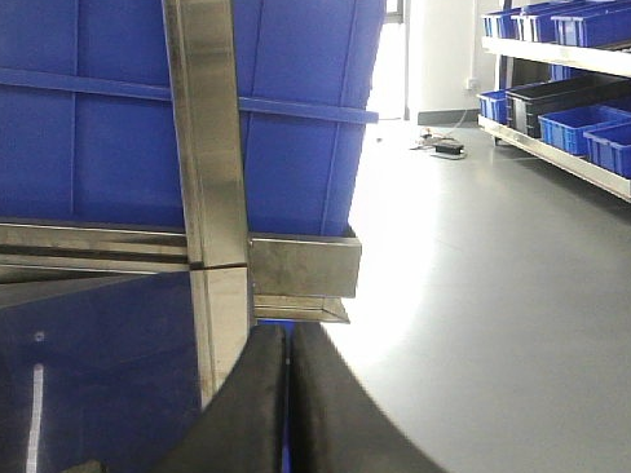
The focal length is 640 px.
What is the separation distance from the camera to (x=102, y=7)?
25.56 inches

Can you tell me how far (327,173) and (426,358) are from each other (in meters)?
1.445

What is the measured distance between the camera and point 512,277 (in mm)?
2650

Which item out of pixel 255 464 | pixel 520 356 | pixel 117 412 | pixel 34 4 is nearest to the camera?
pixel 255 464

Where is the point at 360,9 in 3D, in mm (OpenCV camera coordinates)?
(49, -248, 693)

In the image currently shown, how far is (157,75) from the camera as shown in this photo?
2.227 feet

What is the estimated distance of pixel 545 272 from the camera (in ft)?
8.844

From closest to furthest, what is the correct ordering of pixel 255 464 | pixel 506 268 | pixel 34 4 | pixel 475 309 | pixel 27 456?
pixel 255 464
pixel 27 456
pixel 34 4
pixel 475 309
pixel 506 268

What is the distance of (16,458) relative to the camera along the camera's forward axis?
1.266ft

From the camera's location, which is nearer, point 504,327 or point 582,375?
point 582,375

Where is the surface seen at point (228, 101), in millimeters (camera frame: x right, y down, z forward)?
(-84, -130, 607)

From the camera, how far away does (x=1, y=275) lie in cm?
64.0

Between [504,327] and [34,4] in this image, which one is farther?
[504,327]

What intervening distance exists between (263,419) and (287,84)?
2.144ft

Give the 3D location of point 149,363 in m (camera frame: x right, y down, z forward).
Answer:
(-0.131, 0.100, 0.501)

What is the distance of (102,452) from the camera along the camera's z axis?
402 mm

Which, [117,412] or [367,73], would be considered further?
[367,73]

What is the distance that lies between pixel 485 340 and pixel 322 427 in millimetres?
2217

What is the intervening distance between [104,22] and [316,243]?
33.1cm

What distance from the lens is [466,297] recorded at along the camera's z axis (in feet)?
8.106

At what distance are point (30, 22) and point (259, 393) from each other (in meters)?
0.674

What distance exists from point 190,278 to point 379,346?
149.6 cm

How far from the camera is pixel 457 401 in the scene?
1.905 meters
